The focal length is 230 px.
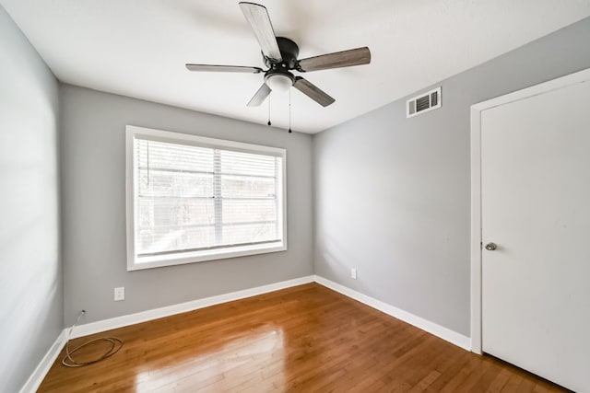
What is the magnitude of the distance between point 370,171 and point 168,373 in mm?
2878

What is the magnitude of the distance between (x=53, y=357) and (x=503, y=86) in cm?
436

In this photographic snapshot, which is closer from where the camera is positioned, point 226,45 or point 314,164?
point 226,45

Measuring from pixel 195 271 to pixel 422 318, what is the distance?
2.64 metres

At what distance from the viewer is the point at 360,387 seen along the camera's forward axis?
1.64m

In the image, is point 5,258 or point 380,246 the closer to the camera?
point 5,258

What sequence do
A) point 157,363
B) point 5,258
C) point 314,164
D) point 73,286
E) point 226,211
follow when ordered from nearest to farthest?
point 5,258
point 157,363
point 73,286
point 226,211
point 314,164

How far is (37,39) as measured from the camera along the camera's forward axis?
166 cm

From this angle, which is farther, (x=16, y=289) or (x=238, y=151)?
(x=238, y=151)

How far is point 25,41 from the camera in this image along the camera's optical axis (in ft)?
5.35

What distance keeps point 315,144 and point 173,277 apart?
112 inches

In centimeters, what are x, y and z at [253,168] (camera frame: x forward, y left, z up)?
(344, 62, 41)

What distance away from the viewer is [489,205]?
1955mm

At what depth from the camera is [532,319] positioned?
1.73 metres

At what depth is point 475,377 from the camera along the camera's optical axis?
5.65ft

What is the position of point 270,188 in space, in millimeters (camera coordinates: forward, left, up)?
(3635, 384, 130)

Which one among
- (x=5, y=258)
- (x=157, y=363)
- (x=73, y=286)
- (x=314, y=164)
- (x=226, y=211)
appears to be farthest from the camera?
(x=314, y=164)

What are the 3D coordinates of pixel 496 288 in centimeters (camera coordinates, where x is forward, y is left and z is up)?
(190, -166, -76)

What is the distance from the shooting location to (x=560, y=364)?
160cm

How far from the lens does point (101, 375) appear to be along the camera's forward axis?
5.82 ft

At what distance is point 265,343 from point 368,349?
0.94 m

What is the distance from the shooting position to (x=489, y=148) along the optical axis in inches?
76.6

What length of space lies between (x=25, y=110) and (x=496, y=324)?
3.90 m
